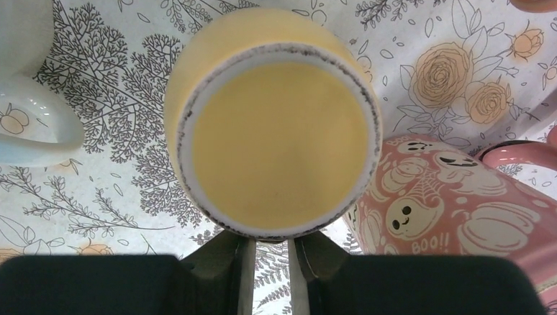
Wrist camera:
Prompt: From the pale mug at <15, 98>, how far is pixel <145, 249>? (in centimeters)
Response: 11.4

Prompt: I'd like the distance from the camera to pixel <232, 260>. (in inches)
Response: 3.0

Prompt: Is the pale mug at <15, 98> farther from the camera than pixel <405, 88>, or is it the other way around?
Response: pixel <405, 88>

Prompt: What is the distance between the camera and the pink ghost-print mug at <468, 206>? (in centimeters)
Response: 12.4

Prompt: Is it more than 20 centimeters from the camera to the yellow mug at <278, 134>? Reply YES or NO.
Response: NO

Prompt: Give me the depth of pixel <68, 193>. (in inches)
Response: 7.3

